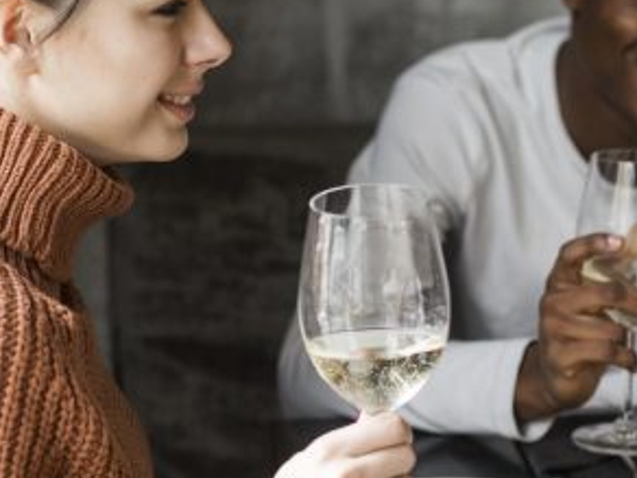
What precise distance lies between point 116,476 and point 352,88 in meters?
1.86

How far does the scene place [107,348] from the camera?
9.59 ft

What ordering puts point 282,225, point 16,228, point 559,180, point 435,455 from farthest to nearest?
point 282,225
point 559,180
point 435,455
point 16,228

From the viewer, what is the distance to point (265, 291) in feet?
9.54

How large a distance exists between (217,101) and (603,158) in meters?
1.30

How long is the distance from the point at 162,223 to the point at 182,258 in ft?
0.24

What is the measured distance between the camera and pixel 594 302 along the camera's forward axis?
1729 millimetres

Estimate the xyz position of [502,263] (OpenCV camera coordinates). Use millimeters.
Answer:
(271, 36, 2390)

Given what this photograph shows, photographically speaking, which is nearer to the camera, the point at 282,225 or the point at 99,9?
the point at 99,9

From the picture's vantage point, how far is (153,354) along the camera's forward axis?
9.56 feet

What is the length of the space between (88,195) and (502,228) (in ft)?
4.04

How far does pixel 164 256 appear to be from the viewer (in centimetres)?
289

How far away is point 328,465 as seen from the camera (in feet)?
3.53

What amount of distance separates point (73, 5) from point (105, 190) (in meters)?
0.15

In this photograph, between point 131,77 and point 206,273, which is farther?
point 206,273

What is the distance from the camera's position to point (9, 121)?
1.20 meters

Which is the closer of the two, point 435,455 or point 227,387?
point 435,455

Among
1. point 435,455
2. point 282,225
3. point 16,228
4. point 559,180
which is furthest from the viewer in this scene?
point 282,225

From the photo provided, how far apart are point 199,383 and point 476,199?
0.78 meters

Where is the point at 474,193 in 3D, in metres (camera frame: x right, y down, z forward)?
(0.23, -0.07, 2.38)

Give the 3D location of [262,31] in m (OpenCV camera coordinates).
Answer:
(-0.10, -0.37, 2.89)

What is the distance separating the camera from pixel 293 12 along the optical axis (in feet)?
9.48

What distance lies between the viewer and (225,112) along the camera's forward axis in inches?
114
